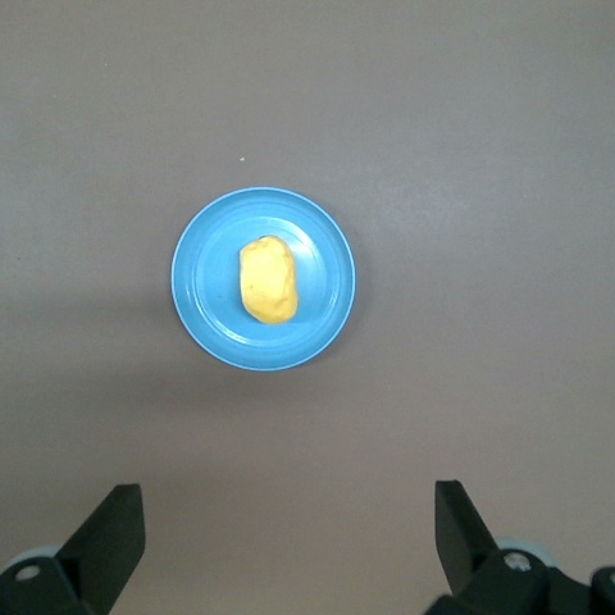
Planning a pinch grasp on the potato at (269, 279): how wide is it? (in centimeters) About 5.7 centimeters.
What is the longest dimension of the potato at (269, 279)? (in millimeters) About 90 millimeters.
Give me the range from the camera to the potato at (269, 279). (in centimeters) About 50.1 centimeters.
